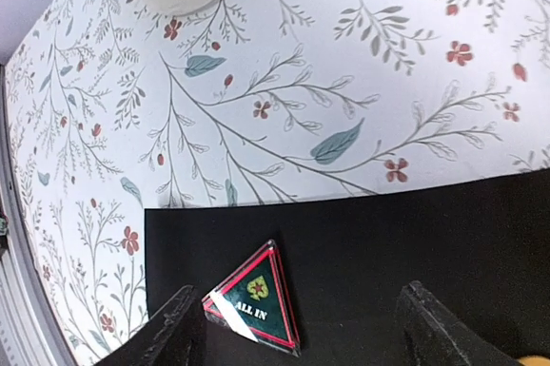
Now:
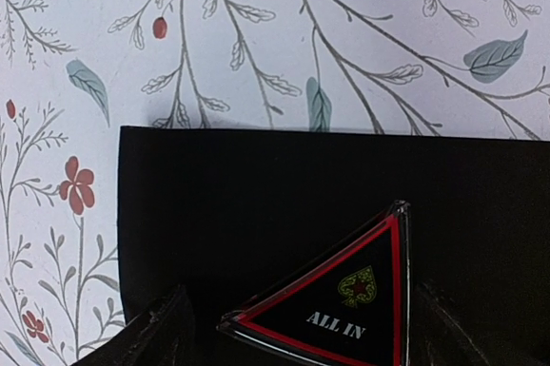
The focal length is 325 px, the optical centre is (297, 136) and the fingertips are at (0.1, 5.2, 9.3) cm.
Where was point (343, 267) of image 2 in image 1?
[248, 276]
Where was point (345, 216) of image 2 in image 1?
[246, 248]
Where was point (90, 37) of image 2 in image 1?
[129, 165]
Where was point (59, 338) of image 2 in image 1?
[120, 328]
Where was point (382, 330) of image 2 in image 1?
[275, 314]
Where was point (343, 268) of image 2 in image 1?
[248, 277]
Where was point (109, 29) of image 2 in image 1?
[138, 161]
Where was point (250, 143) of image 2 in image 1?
[201, 214]
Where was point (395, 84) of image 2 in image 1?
[268, 176]
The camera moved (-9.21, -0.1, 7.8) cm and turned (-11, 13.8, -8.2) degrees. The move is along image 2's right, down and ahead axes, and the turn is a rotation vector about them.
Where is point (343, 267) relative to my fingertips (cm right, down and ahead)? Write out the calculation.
Same point in image 1: (248, 276)
Lens distortion: large, but it mostly cancels out here
With the camera's turn undone = (248, 276) rotated by (11, -13.8, 8.2) degrees = (153, 200)
Parallax in x = 153 − 343 = -190 px
Pixels from centre = 153 − 297 = -144 px
Depth = (focal length × move right − pixels from centre × move ahead) / parallax = (325 × (-9.21) − (-144) × 7.8) / (-190) = (-2993.25 − (-1123.2)) / (-190) = -1870.05 / (-190) = 9.8 cm
Right of the camera ≈ 1.5 cm
Down from the camera ≈ 4.2 cm
From the fingertips = (right, down, depth) − fingertips = (1.5, 4.2, 9.8) − (0.1, 5.2, 9.3) = (1.4, -1.0, 0.5) cm
Between the fingers? maybe
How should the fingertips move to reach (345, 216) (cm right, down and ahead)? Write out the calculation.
Same point in image 1: (246, 248)
Lens distortion: small
With the camera's turn undone = (246, 248) rotated by (11, -13.8, 8.2) degrees = (153, 173)
Parallax in x = 153 − 345 = -192 px
Pixels from centre = 153 − 297 = -144 px
Depth = (focal length × move right − pixels from centre × move ahead) / parallax = (325 × (-9.21) − (-144) × 7.8) / (-192) = (-2993.25 − (-1123.2)) / (-192) = -1870.05 / (-192) = 9.7 cm
Right of the camera = (x − centre x) × depth / focal length = (345 − 297) × 9.7 / 325 = 1.4 cm
Down from the camera = (y − centre y) × depth / focal length = (216 − 136) × 9.7 / 325 = 2.4 cm
From the fingertips = (right, down, depth) − fingertips = (1.4, 2.4, 9.7) − (0.1, 5.2, 9.3) = (1.3, -2.8, 0.4) cm
Between the fingers? no
